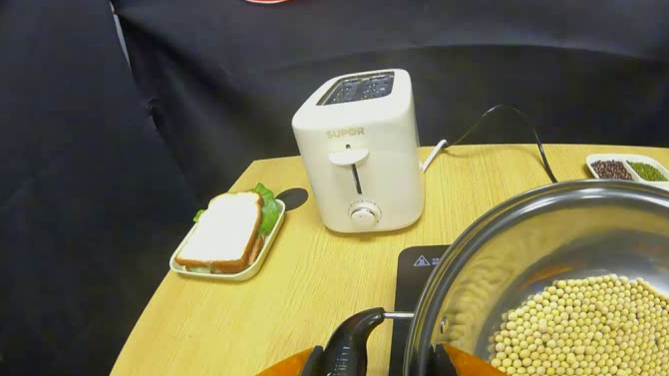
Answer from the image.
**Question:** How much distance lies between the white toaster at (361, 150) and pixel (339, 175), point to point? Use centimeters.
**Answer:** 3.7

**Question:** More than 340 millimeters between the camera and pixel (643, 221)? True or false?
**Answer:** False

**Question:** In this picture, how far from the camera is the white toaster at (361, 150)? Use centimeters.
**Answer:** 27.2

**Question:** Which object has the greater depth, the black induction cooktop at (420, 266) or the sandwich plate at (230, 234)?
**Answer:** sandwich plate

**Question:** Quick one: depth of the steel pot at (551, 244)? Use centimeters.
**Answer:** 17.5

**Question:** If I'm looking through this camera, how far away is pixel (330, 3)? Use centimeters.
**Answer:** 45.5

